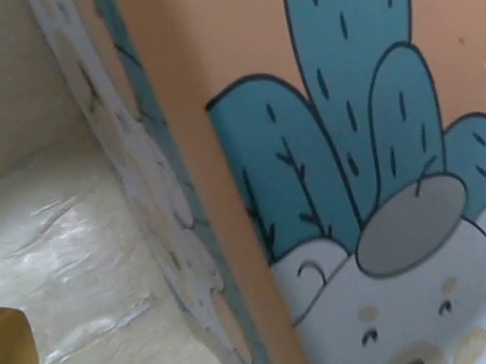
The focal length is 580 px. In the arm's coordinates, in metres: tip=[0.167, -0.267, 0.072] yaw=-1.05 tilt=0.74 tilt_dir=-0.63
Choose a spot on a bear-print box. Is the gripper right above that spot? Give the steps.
Bear-print box: at (407, 41)
Where the gripper would land: (318, 335)
Offset right in the image ~ 0.005 m
Offset up in the image ~ 0.048 m
Image right, in the arm's axes = (cos(yaw), sin(yaw)) = (cos(-1.05), sin(-1.05)) = (0.498, -0.867)
Image up, in the arm's axes = (-sin(yaw), cos(yaw)) = (0.867, 0.498)
Move = offset right * image right + offset up * image up = 0.005 * (0.498, -0.867) + 0.048 * (0.867, 0.498) = (0.044, 0.020) m
Target = tip + move = (0.167, -0.267) + (0.044, 0.020) = (0.211, -0.247) m
Distance to move = sqrt(0.044**2 + 0.020**2) = 0.048 m
Lined up (within 0.02 m)? 0.048 >= 0.02, so no
